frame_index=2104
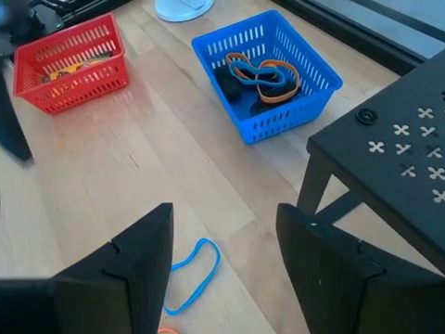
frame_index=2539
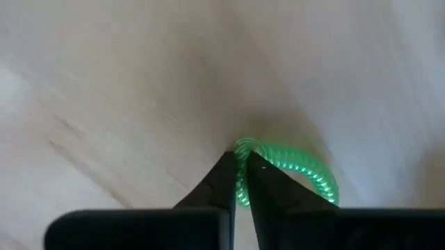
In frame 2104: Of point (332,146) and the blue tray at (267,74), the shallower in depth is point (332,146).
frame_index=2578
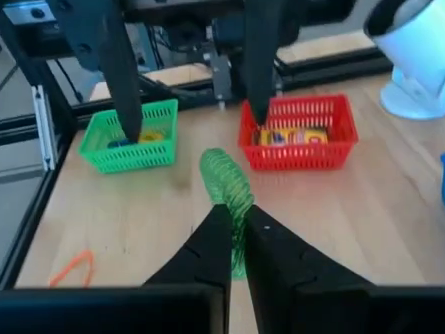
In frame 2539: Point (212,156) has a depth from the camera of 11.2 centimetres.
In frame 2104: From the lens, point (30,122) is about 41.2 centimetres away.
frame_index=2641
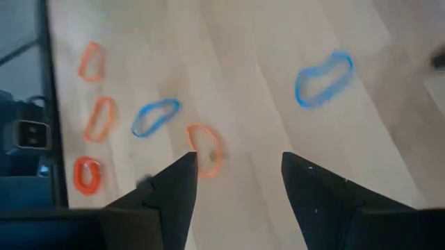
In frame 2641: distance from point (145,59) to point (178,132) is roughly 12.9 centimetres
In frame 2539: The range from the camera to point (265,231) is 7.4 centimetres.
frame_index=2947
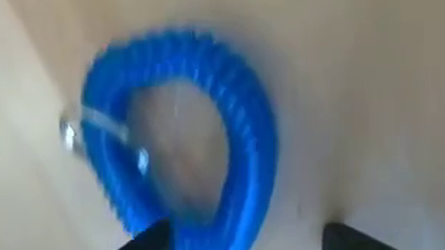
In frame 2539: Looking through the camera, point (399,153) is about 10.4 centimetres away.
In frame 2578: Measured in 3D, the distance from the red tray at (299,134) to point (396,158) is 13.6 centimetres.
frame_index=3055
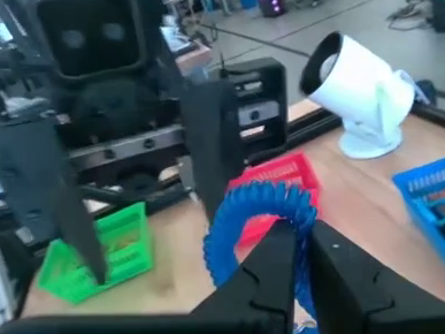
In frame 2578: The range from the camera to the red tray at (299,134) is 50.2 centimetres.
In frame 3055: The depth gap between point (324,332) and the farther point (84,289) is 45.7 centimetres.
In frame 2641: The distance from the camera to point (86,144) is 34.1 centimetres.
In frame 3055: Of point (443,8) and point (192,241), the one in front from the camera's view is point (192,241).
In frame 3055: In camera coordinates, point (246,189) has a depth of 10.7 centimetres.
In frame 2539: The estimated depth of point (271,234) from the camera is 6.9 centimetres.
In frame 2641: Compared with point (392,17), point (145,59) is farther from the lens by 9.5 centimetres.
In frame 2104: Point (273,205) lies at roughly 30.0 centimetres from the camera.
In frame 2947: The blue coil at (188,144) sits 10.5 centimetres from the camera.
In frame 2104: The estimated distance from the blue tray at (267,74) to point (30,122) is 33.6 centimetres.
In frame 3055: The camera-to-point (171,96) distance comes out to 20.3 centimetres.
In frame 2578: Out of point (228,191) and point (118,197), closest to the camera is point (228,191).
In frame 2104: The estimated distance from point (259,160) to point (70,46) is 34.4 centimetres.
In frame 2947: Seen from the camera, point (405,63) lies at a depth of 8.6 centimetres.
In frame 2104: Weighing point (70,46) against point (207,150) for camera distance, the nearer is point (207,150).
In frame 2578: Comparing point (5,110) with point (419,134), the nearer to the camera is point (419,134).
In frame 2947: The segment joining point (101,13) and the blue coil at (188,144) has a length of 3.3 centimetres.
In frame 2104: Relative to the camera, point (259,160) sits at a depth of 32.9 centimetres.
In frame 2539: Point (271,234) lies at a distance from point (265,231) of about 0.6 centimetres.
